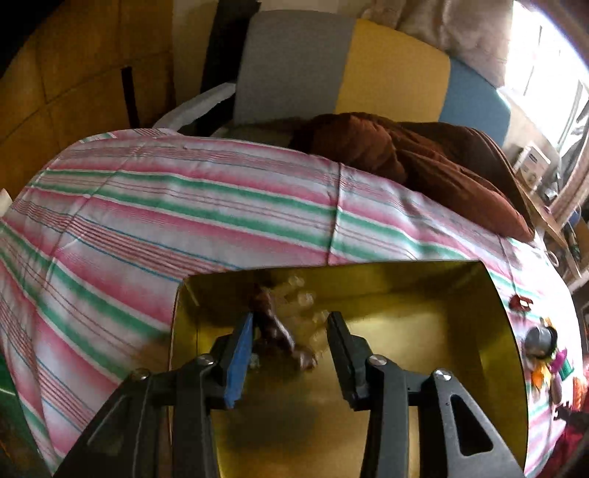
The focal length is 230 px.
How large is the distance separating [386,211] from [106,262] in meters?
0.338

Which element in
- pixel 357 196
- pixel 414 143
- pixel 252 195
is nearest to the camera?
pixel 252 195

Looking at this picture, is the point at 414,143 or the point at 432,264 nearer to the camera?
the point at 432,264

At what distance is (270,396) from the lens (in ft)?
0.463

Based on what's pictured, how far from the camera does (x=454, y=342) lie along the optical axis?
0.574 feet

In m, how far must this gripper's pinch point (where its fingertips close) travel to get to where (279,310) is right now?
0.006

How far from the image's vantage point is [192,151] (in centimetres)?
30.4

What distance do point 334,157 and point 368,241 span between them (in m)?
0.167

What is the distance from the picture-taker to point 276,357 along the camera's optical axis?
15.9 cm

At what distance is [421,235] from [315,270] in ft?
0.642

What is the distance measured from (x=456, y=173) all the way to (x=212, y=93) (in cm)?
71.4

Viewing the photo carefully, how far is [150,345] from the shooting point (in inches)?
5.86

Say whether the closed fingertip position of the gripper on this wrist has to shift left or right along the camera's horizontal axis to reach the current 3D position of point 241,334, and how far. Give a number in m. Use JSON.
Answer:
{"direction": "left", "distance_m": 0.021}

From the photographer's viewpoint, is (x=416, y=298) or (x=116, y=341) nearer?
(x=116, y=341)

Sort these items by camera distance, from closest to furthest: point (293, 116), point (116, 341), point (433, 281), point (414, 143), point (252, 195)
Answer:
point (116, 341)
point (433, 281)
point (252, 195)
point (414, 143)
point (293, 116)

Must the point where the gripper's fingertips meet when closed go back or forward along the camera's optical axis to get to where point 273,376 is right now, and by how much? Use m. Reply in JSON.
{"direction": "forward", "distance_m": 0.020}

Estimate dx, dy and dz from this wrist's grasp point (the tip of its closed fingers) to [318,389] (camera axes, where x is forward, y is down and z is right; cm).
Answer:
(1.7, 6.5, 2.2)

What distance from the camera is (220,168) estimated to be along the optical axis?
0.281 meters

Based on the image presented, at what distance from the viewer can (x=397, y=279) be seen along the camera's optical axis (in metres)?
0.176

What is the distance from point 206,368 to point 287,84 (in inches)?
33.64

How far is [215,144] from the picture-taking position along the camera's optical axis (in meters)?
0.318

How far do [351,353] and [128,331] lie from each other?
0.588 ft

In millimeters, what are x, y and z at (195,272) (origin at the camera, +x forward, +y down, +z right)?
(192, 14, -85)

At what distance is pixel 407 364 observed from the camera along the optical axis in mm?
162

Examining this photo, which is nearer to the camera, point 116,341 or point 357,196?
point 116,341

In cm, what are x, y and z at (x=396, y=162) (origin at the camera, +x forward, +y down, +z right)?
(31.0, -15.1, 17.1)

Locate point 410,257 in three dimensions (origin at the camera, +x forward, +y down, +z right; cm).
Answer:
(23.3, 0.1, 13.8)
